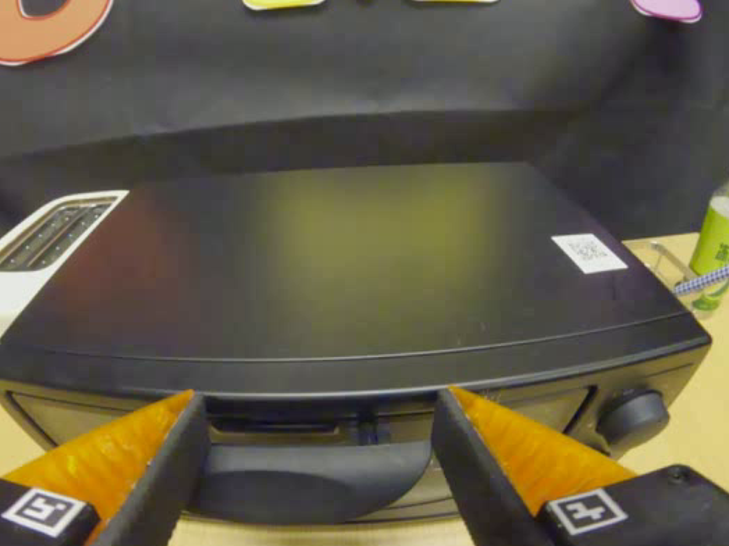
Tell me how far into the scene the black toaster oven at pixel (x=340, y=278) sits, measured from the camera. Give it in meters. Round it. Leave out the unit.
0.20
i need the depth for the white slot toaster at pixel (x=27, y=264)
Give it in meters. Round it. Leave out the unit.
0.27
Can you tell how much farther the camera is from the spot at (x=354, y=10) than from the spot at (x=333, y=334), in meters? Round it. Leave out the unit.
0.29
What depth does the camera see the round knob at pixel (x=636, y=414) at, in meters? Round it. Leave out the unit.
0.16
